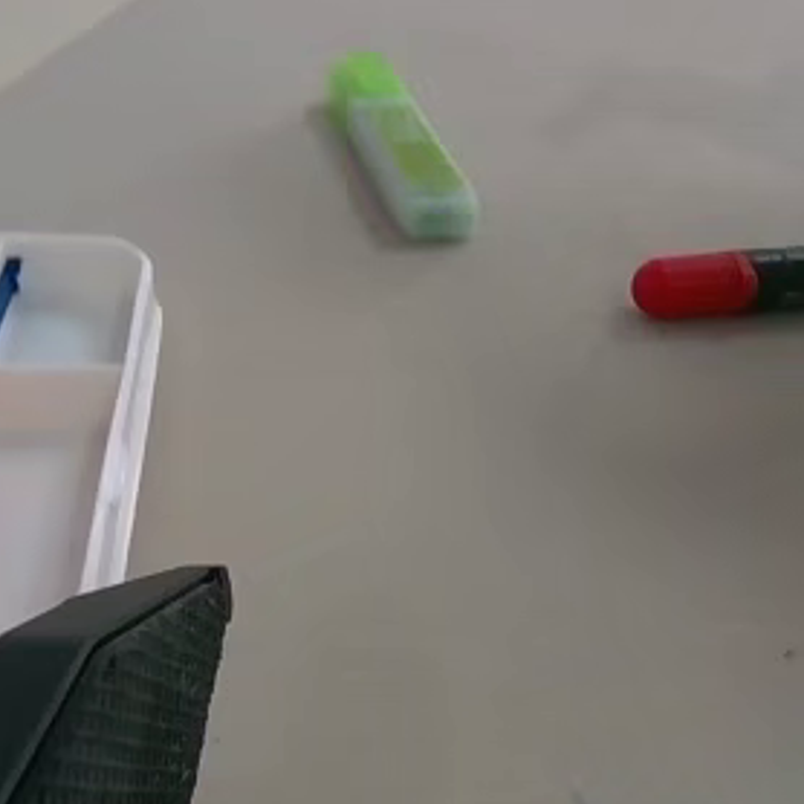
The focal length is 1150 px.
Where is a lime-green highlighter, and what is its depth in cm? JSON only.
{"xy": [426, 192], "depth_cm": 32.7}
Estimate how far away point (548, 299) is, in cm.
32.4
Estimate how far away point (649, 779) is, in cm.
19.4
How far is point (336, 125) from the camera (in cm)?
39.6
